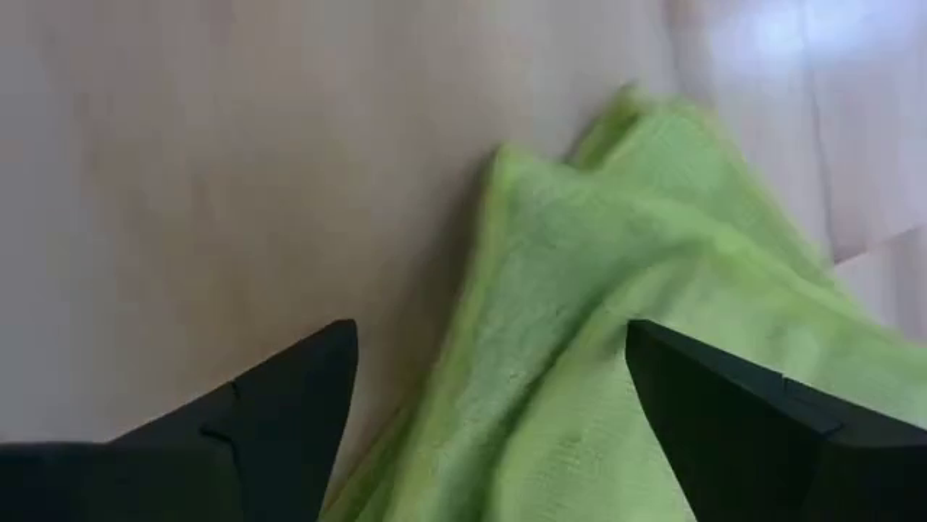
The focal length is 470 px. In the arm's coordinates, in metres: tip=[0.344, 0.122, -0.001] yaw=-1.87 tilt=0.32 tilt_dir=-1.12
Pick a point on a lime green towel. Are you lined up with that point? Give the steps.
Lime green towel: pixel (635, 232)
Where the gripper would land: (507, 341)
Error right in the image ≈ 0.032 m
Error up in the image ≈ 0.025 m
Image right, in the arm's axes = (cos(yaw), sin(yaw)) = (cos(-1.87), sin(-1.87)) = (-0.295, -0.956)
Image up, in the arm's axes = (-sin(yaw), cos(yaw)) = (0.956, -0.295)
Move = error right * image right + error up * image up = 0.032 * (-0.295, -0.956) + 0.025 * (0.956, -0.295) = (0.014, -0.038) m
Goal = tip + move = (0.344, 0.122) + (0.014, -0.038) = (0.358, 0.084) m
Distance to move = sqrt(0.014^2 + (-0.038)^2) = 0.040 m
Lined up (within 0.02 m)? 0.040 >= 0.02, so no
